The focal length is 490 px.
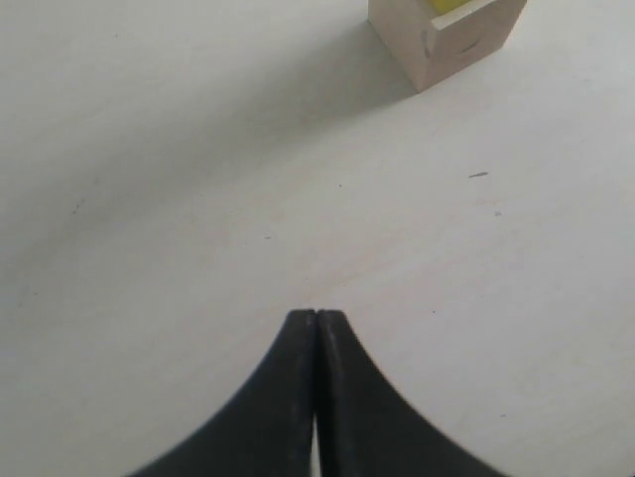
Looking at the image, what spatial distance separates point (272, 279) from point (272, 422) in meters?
0.28

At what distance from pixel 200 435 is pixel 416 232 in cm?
30.4

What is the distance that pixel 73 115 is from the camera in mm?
398

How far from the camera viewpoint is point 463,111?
379mm

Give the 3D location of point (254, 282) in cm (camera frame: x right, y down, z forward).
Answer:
(-4.4, 4.8, 35.4)

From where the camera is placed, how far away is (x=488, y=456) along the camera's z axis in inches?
12.41

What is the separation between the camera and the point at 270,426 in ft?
0.23

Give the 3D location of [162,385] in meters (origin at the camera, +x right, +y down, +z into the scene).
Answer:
(-0.106, 0.116, 0.339)

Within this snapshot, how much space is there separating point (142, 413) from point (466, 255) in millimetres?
250

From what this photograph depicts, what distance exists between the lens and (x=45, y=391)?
1.126 ft

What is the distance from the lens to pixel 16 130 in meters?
0.40

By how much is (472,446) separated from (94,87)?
38.8 cm

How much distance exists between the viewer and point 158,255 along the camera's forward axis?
14.30 inches

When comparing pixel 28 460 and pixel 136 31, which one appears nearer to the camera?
pixel 28 460

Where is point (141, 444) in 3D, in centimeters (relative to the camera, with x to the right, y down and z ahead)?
(-11.6, 15.2, 33.0)

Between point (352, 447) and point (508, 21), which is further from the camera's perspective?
point (508, 21)

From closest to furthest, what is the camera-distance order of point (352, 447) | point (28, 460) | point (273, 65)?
point (352, 447), point (28, 460), point (273, 65)

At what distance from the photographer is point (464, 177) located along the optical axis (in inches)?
14.40

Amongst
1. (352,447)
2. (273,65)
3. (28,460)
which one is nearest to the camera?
(352,447)

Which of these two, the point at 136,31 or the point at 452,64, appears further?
the point at 136,31

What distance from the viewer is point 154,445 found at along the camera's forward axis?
33.0cm

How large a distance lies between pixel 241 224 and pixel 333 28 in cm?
18.0

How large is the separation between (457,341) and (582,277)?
0.321 ft
